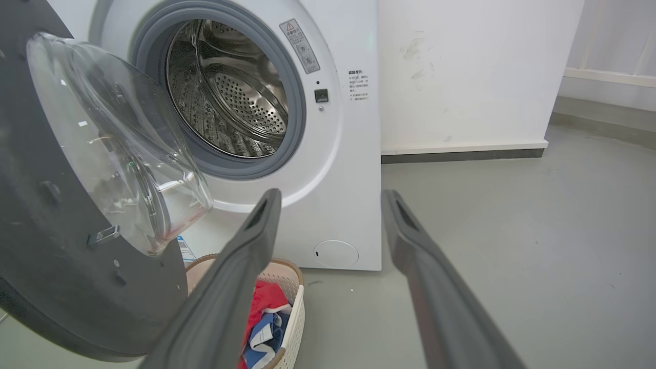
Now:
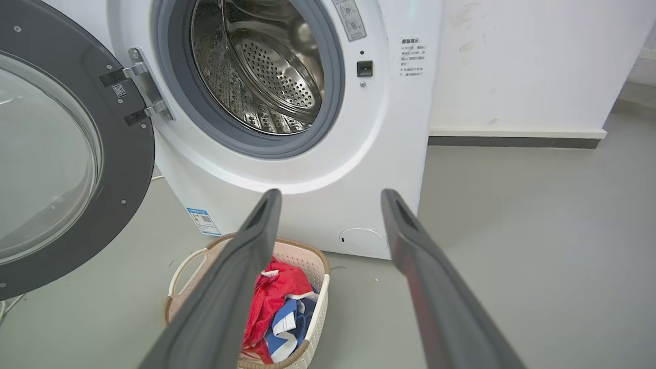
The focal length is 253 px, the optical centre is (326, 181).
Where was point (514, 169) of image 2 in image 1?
[471, 180]
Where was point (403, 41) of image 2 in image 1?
[349, 72]
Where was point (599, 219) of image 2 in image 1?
[548, 218]
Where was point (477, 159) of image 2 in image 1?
[439, 173]
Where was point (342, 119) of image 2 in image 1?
[306, 139]
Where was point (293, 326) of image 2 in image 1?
[270, 337]
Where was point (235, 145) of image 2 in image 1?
[209, 168]
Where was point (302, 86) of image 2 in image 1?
[273, 114]
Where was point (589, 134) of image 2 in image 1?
[534, 144]
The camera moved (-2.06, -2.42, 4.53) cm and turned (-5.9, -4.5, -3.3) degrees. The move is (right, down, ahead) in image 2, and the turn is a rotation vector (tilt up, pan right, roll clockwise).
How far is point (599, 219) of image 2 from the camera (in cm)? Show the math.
Match in image 1: (548, 218)
Lens distortion: too large to triangulate
Depth by eye: about 66.0 cm
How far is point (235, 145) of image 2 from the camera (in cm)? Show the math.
Match in image 1: (209, 168)
Lens distortion: small
Without the rotation = (209, 168) rotated by (5.9, 4.5, 3.3) degrees = (233, 136)
Parallax in y = 136 - 145 = -9 px, too small to triangulate
Depth by eye: about 52.6 cm
